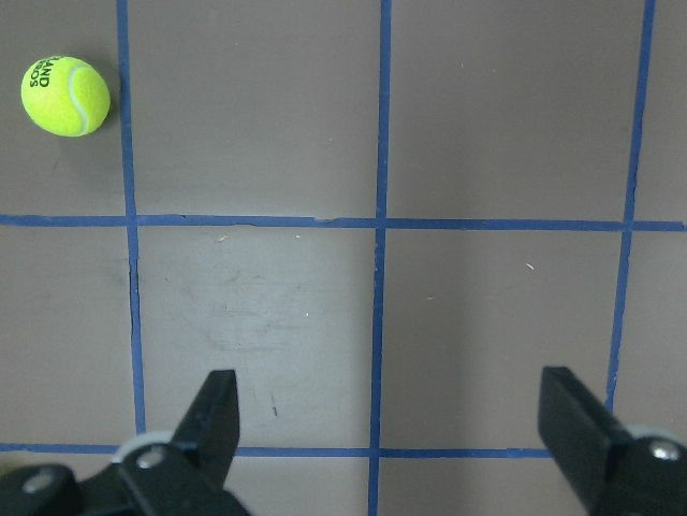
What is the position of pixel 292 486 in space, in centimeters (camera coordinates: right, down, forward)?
(-6.3, 24.0, 52.4)

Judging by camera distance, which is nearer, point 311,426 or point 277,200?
point 277,200

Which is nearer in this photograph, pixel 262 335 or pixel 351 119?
pixel 351 119

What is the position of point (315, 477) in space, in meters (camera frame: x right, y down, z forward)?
(-0.039, 0.231, 0.523)

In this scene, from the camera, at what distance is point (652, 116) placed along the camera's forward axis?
470 millimetres

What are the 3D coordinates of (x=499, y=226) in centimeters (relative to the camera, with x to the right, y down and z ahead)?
(14.2, -2.9, 48.4)

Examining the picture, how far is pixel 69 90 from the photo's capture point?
0.407 meters

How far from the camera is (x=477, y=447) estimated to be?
520mm

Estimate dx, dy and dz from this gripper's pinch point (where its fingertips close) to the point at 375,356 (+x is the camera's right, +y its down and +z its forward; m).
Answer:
(0.011, 0.062, 0.344)

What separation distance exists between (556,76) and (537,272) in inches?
7.24

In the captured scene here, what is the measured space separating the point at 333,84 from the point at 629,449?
41.7cm

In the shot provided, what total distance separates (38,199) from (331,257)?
28.4 centimetres

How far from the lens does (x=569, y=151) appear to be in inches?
18.66

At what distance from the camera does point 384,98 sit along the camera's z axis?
0.465 meters

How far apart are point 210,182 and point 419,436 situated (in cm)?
32.9

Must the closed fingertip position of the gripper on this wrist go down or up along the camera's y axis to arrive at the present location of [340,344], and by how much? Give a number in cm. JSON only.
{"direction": "down", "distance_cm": 4.9}

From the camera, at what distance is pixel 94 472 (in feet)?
1.703

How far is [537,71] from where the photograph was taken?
46.3cm

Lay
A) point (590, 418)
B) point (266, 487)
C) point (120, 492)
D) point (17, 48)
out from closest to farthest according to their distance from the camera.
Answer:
1. point (120, 492)
2. point (590, 418)
3. point (17, 48)
4. point (266, 487)

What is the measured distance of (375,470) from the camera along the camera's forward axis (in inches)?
20.56

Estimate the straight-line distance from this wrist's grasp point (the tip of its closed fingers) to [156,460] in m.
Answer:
0.079

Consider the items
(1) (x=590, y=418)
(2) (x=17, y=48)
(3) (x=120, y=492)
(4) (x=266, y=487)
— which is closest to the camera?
(3) (x=120, y=492)

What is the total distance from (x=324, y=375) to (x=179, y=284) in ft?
0.555

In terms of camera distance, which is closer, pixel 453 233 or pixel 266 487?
pixel 453 233

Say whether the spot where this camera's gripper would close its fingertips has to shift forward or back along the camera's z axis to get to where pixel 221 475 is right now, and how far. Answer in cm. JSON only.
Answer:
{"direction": "back", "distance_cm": 3.1}

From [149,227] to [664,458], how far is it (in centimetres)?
46.7

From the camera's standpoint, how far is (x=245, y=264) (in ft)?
1.601
